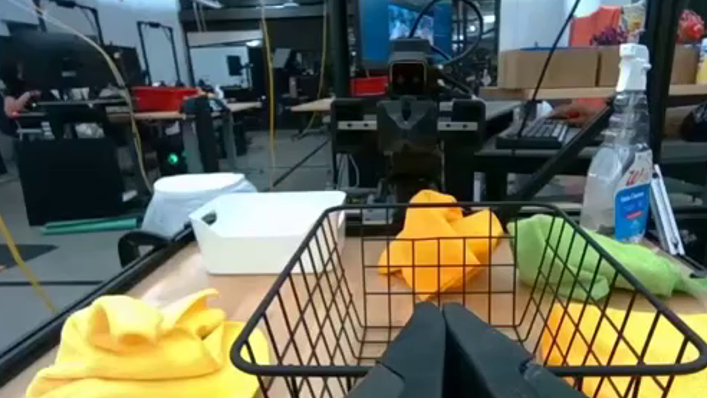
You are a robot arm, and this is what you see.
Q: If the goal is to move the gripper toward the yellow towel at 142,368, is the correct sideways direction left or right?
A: left
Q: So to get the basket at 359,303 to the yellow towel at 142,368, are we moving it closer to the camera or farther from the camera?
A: closer
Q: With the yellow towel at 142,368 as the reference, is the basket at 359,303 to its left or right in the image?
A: right
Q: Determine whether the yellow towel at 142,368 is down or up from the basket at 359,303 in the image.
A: down
